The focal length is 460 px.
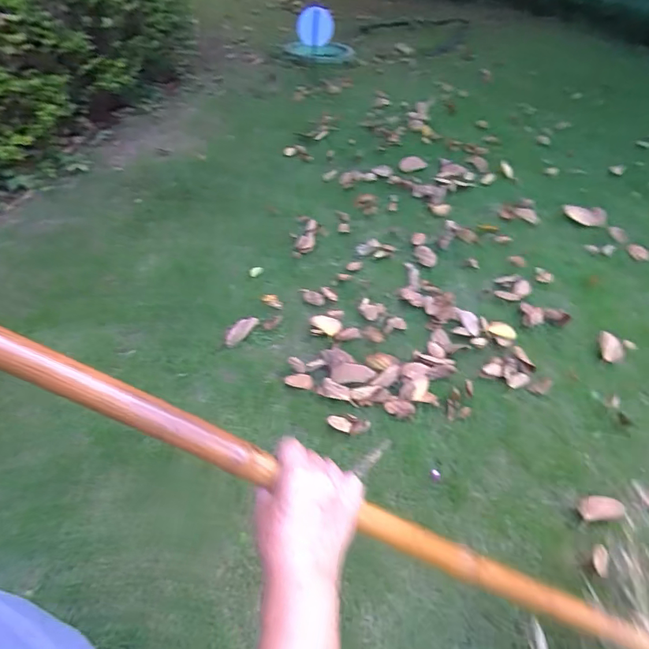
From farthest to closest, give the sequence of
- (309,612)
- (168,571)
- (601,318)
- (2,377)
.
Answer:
(601,318) → (2,377) → (168,571) → (309,612)

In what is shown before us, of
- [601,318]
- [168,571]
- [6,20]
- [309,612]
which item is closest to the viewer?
[309,612]

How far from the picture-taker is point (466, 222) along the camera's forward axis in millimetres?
2259

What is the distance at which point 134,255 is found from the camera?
2.143 metres

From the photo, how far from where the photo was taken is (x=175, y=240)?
7.294ft

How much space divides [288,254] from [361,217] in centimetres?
47.4

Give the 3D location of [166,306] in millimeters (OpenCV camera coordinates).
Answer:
(-655, -73, 1904)

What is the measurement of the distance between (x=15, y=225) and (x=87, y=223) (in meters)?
0.340

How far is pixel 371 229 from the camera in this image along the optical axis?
2228mm

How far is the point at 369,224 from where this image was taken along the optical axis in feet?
7.466

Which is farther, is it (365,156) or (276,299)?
(365,156)

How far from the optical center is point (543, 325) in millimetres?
1777

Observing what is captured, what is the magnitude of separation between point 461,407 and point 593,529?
1.557ft

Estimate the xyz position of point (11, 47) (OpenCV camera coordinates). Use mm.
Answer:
(-1465, -1297, 2159)

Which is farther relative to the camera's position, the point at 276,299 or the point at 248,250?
the point at 248,250

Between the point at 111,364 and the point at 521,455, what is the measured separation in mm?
1415

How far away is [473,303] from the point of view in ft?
6.161

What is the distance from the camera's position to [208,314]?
1845 millimetres

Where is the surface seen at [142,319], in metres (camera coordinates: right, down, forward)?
(-0.731, -0.020, 1.849)

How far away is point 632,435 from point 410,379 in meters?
0.713

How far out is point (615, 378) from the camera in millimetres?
1650

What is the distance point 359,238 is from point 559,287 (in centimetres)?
90.2

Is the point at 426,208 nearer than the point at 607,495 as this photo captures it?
No
